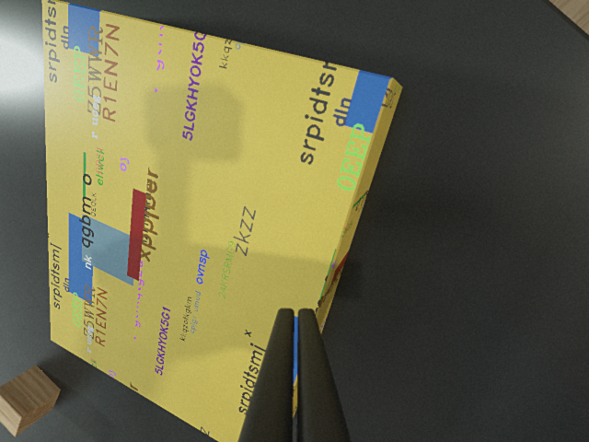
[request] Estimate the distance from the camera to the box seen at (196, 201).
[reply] 0.156 meters
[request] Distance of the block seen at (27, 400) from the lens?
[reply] 0.294 meters
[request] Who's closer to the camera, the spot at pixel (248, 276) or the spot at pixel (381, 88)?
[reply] the spot at pixel (381, 88)
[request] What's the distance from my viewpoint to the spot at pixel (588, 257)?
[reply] 0.139 meters
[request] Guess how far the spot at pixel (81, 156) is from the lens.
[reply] 0.174 meters
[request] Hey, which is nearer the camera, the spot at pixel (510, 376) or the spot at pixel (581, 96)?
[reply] the spot at pixel (581, 96)
